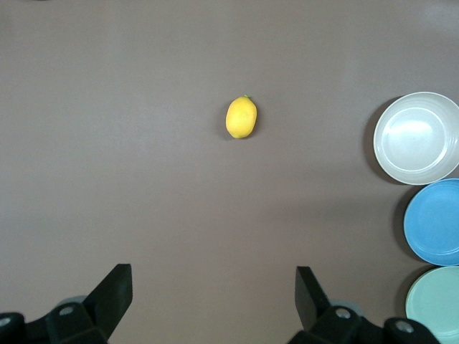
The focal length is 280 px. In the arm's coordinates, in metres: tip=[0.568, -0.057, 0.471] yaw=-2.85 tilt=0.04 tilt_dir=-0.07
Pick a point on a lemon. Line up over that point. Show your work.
Lemon: at (241, 116)
Going straight down, the gripper lands at: (235, 186)
Offset right in the image: about 0.016 m
Offset up in the image: about 0.150 m
Image right, in the arm's axes = (cos(yaw), sin(yaw)) = (cos(-2.85), sin(-2.85)) = (-0.958, -0.287)
Image up, in the arm's axes = (-sin(yaw), cos(yaw)) = (0.287, -0.958)
Move = offset right * image right + offset up * image up = 0.016 * (-0.958, -0.287) + 0.150 * (0.287, -0.958) = (0.028, -0.148) m
New position = tip + move = (0.568, -0.057) + (0.028, -0.148) = (0.596, -0.205) m
Distance to move = sqrt(0.028^2 + (-0.148)^2) = 0.151 m
Already lined up (within 0.02 m)? 0.151 >= 0.02, so no
